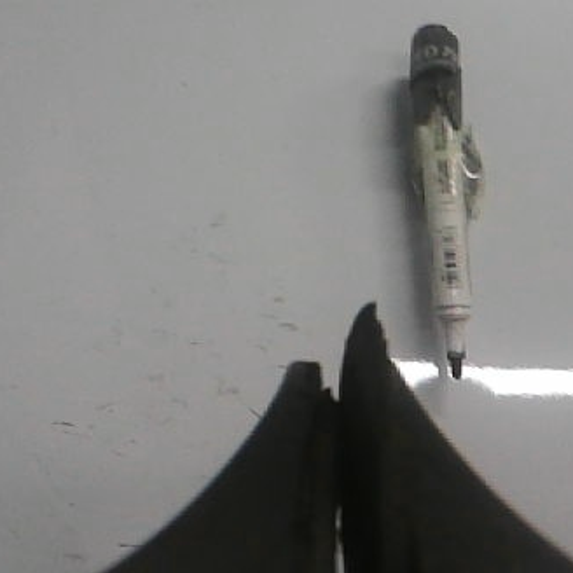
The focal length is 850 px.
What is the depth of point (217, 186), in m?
0.350
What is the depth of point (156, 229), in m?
0.345
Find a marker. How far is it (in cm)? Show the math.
Location: (446, 159)
Edges: (439, 24), (462, 367)
Span in the image = sqrt((462 - 439)**2 + (367 - 24)**2) = 344 px
True span ~ 13.4 cm
Depth = focal length * true span / span in the image = 850 * 13.4 / 344 = 33.1 cm
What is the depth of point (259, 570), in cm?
7.0
